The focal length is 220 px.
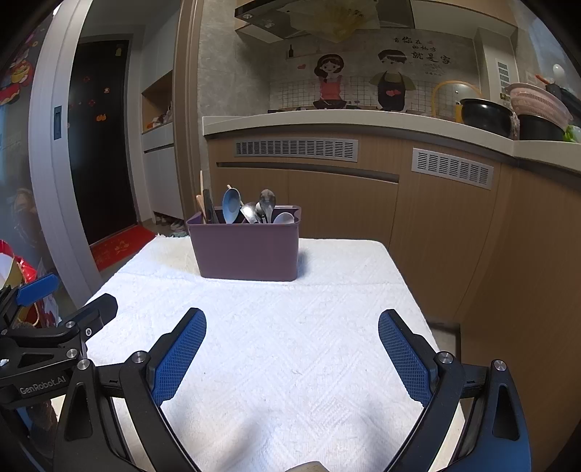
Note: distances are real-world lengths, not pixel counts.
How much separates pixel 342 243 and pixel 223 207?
10.45 inches

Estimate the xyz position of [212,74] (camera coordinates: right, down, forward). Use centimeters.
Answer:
(-43.4, -94.2, 90.3)

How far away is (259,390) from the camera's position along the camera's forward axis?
201mm

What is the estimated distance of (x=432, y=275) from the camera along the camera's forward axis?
0.728m

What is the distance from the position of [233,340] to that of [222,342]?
0.048 ft

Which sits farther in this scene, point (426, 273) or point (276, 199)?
point (276, 199)

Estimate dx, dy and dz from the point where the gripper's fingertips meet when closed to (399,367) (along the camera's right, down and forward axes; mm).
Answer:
(46, 17, -50)

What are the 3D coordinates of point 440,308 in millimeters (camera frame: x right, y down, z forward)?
(619, 256, 756)

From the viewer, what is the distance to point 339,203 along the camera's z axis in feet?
2.710

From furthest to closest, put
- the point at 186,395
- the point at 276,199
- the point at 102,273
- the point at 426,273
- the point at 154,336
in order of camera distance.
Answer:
the point at 102,273 > the point at 276,199 > the point at 426,273 > the point at 154,336 > the point at 186,395

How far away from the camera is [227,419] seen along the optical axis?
0.544 feet

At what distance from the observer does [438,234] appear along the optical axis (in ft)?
2.174

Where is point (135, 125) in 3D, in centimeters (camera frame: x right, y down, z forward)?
(-157.1, -122.1, 159.7)

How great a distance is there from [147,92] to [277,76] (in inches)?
54.61

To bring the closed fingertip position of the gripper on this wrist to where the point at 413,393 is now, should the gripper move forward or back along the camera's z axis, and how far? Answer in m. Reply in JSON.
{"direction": "back", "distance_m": 0.065}

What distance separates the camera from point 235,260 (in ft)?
1.184

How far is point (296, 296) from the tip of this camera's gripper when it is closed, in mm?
217

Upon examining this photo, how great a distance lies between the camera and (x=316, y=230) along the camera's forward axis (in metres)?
0.931

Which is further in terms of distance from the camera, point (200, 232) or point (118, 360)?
point (200, 232)

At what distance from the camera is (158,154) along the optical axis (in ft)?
5.289

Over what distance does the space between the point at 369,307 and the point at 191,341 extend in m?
0.279

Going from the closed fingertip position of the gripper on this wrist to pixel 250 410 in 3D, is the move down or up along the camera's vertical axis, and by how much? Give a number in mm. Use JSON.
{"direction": "down", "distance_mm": 128}

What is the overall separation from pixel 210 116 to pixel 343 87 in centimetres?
80.0

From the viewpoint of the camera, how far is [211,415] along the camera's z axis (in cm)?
16.7

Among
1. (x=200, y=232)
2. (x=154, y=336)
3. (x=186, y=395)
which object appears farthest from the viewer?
(x=200, y=232)

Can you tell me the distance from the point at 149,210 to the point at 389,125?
7.832 feet

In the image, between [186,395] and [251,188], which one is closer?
[186,395]
